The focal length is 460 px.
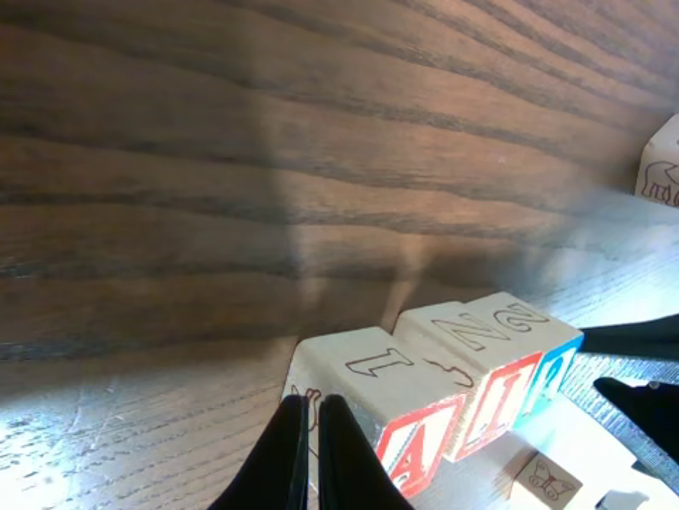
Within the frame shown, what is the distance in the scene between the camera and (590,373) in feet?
0.53

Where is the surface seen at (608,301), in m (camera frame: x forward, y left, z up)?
(0.274, -0.155, -0.027)

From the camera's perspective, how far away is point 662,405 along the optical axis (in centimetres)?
18.3

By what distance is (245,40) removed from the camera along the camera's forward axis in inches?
2.80

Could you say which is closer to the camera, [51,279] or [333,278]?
[51,279]

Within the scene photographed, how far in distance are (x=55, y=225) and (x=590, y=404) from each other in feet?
0.58

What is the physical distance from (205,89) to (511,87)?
87mm

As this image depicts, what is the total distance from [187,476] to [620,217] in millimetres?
218

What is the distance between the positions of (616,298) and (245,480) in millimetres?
282

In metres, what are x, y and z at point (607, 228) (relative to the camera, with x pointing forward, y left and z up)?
(0.219, -0.123, 0.012)

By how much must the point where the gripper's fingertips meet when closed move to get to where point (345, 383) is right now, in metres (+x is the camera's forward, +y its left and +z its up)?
(0.003, -0.008, 0.007)

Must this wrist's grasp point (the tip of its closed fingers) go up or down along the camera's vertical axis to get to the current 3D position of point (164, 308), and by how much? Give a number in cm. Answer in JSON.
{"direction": "up", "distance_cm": 2.4}

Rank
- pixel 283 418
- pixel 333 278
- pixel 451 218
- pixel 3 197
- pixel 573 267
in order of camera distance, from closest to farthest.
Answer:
1. pixel 3 197
2. pixel 283 418
3. pixel 333 278
4. pixel 451 218
5. pixel 573 267

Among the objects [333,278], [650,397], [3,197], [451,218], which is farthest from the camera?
[650,397]

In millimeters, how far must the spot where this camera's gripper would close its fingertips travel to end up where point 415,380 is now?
26

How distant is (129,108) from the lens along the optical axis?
0.06m

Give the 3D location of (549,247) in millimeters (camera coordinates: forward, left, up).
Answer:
(183, -81, 3)

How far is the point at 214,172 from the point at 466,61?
0.218ft

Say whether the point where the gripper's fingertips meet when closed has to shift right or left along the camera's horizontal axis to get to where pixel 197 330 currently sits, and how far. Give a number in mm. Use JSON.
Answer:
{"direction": "left", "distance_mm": 21}

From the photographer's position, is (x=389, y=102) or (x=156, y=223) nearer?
(x=156, y=223)

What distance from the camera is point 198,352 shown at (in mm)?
90

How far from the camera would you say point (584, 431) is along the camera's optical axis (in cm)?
38.9

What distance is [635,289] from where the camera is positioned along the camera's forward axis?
0.30 meters

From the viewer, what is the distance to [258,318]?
0.10m

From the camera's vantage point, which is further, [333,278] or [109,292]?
[333,278]

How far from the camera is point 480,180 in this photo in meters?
0.13

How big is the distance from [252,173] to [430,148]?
1.93 inches
